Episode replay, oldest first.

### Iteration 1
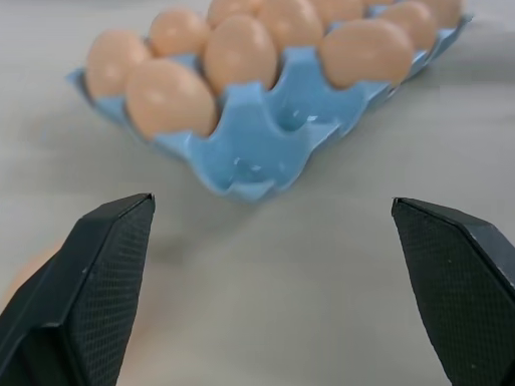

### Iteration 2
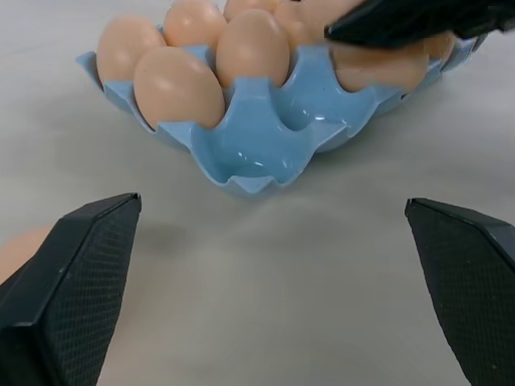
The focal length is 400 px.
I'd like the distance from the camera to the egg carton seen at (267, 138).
18.1 centimetres
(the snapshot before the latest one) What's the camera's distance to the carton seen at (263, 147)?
18.3 centimetres
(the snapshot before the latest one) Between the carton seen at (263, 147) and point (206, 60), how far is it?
5.8 centimetres
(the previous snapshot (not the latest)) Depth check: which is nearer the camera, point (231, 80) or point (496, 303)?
point (496, 303)
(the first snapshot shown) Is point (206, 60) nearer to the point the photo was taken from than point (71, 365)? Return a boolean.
false
